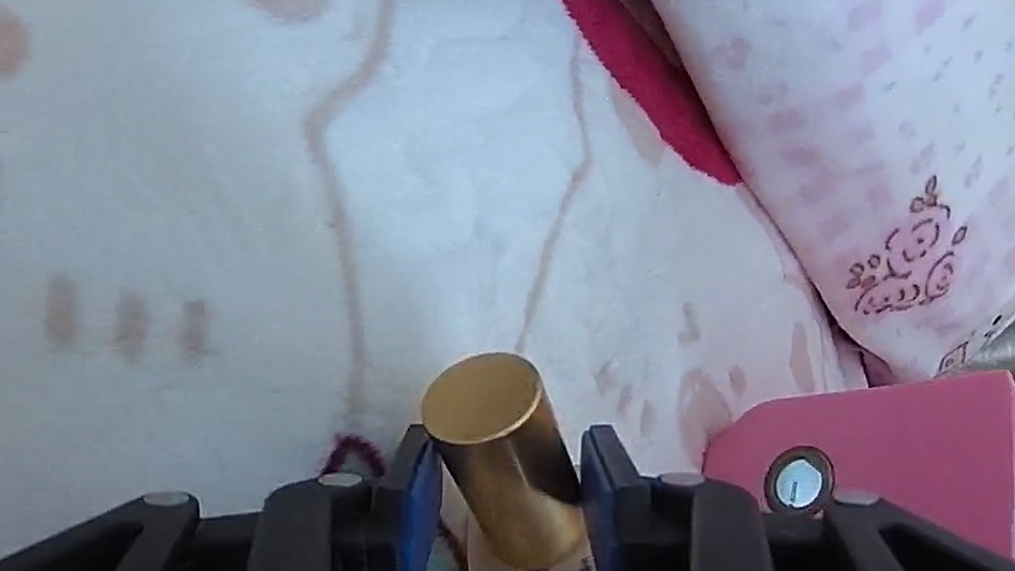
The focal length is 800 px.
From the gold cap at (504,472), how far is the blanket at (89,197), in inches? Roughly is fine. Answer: 4in
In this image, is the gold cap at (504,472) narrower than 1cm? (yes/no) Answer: No
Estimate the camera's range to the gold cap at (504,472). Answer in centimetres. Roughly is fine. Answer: 14cm
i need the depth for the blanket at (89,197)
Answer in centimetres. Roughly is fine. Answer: 13cm
